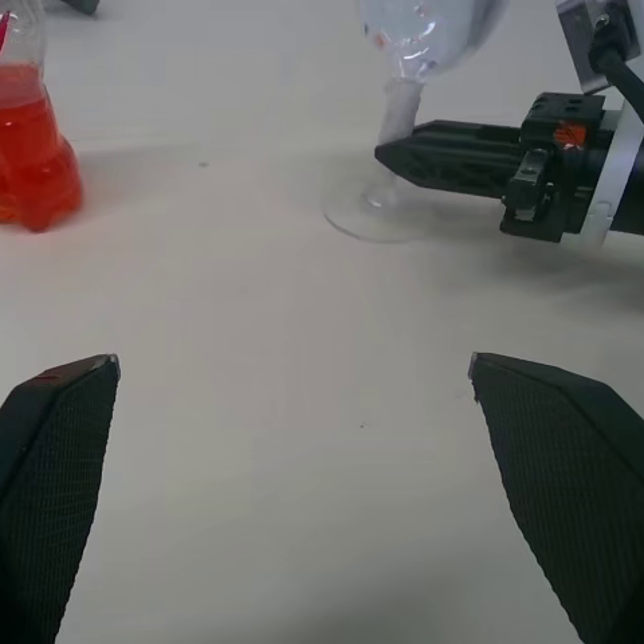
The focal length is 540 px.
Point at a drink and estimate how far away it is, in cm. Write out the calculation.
Location: (24, 171)
Edges: (1, 64), (35, 230)
Apparent size = √((35 − 1)² + (230 − 64)²) = 169 px
Actual size ≈ 8.6 cm
Distance from the camera = focal length × actual size / apparent size = 540 × 8.6 / 169 = 27.5 cm
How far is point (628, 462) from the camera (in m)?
0.064
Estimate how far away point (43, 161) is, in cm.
27.2
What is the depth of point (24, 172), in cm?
26.9
